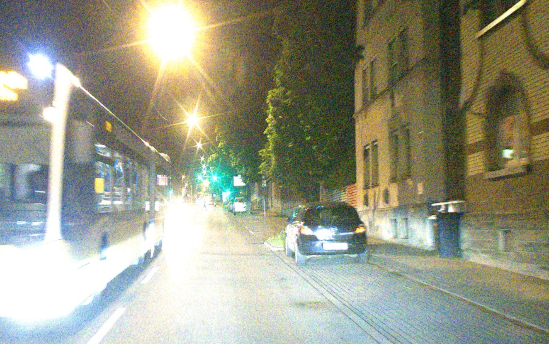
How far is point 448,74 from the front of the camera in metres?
19.7

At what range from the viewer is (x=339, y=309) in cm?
979

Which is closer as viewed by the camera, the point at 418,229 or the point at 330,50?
the point at 418,229

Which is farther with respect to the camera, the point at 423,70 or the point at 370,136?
the point at 370,136

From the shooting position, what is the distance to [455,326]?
836cm

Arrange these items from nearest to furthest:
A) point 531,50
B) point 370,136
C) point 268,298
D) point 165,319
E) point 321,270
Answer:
point 165,319 < point 268,298 < point 531,50 < point 321,270 < point 370,136

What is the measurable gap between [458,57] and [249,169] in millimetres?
34910

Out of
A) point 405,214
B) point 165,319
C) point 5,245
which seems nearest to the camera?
point 5,245

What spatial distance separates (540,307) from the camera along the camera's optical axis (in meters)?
9.35

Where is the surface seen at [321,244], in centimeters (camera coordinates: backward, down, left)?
(-1559, 159, -108)

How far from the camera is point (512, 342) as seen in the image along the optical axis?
7.39 meters

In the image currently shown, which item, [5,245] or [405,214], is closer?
[5,245]

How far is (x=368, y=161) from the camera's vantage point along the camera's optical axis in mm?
27056

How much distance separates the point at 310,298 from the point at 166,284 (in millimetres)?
2984

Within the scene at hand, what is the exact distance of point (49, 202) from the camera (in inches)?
333

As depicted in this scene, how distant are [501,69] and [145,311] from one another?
9251mm

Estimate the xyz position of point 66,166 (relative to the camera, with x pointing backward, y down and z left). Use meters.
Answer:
(-7.32, -0.06, 2.31)

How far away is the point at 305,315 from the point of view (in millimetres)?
9156

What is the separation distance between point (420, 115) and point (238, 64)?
38304 millimetres

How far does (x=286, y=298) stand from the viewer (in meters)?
10.9

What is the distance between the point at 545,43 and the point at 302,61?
10.4 meters

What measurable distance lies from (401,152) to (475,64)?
6.35 metres

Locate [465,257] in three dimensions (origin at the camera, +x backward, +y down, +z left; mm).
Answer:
(-16173, 1935, -4529)
